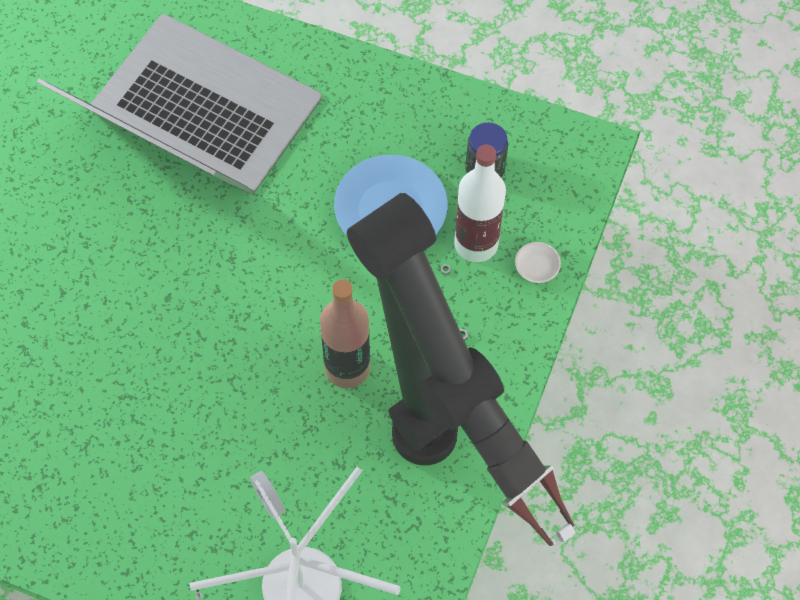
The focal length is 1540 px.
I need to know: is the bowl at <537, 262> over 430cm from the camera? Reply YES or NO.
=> NO
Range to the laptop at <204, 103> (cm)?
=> About 276cm from the camera.
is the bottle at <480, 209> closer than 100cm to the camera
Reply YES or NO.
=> NO
